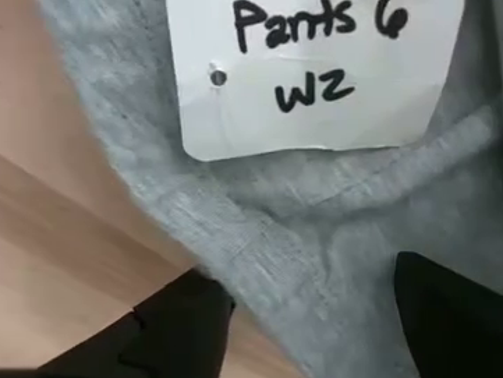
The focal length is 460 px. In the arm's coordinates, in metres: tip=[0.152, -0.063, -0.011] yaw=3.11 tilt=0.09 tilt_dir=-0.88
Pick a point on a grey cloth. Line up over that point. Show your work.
Grey cloth: pixel (396, 202)
Spot straight below the gripper: (324, 275)
Error right in the picture ≈ 0.017 m
Error up in the picture ≈ 0.018 m
Picture right, in the arm's axes = (cos(yaw), sin(yaw)) = (cos(3.11), sin(3.11)) = (-1.000, 0.032)
Picture up, in the arm's axes = (-sin(yaw), cos(yaw)) = (-0.032, -1.000)
Move = error right × picture right + error up × picture up = 0.017 × (-1.000, 0.032) + 0.018 × (-0.032, -1.000) = (-0.018, -0.017) m
Goal = tip + move = (0.152, -0.063) + (-0.018, -0.017) = (0.134, -0.080) m
Distance to move = √((-0.018)² + (-0.017)²) = 0.025 m
Lined up before moving (within 0.02 m)? 0.025 ≥ 0.02, so no
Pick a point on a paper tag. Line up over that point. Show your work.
Paper tag: pixel (312, 55)
Spot straight below the gripper: (324, 275)
Error right in the picture ≈ -0.004 m
Error up in the picture ≈ 0.051 m
Picture right, in the arm's axes = (cos(yaw), sin(yaw)) = (cos(3.11), sin(3.11)) = (-1.000, 0.032)
Picture up, in the arm's axes = (-sin(yaw), cos(yaw)) = (-0.032, -1.000)
Move = error right × picture right + error up × picture up = -0.004 × (-1.000, 0.032) + 0.051 × (-0.032, -1.000) = (0.002, -0.051) m
Goal = tip + move = (0.152, -0.063) + (0.002, -0.051) = (0.154, -0.114) m
Distance to move = √(0.002² + (-0.051)²) = 0.051 m
Lined up before moving (within 0.02 m)? 0.051 ≥ 0.02, so no
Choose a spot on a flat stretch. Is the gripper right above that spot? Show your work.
Flat stretch: pixel (316, 243)
Spot straight below the gripper: (324, 275)
Error right in the picture ≈ -0.001 m
Error up in the picture ≈ 0.008 m
Picture right, in the arm's axes = (cos(yaw), sin(yaw)) = (cos(3.11), sin(3.11)) = (-1.000, 0.032)
Picture up, in the arm's axes = (-sin(yaw), cos(yaw)) = (-0.032, -1.000)
Move = error right × picture right + error up × picture up = -0.001 × (-1.000, 0.032) + 0.008 × (-0.032, -1.000) = (0.001, -0.008) m
Goal = tip + move = (0.152, -0.063) + (0.001, -0.008) = (0.153, -0.071) m
Distance to move = √(0.001² + (-0.008)²) = 0.008 m
Lined up (within 0.02 m)? 0.008 < 0.02, so yes
